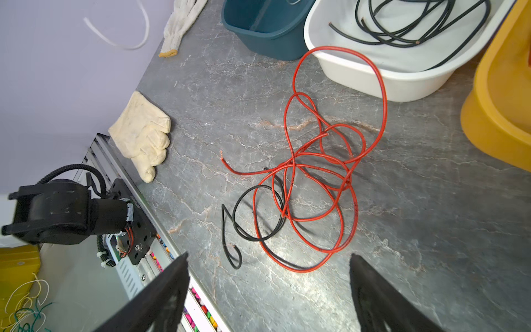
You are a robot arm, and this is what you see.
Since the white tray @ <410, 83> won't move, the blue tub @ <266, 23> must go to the right in the image to meet it.
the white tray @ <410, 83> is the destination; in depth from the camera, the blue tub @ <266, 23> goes closer
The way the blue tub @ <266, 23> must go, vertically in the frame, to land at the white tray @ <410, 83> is down.
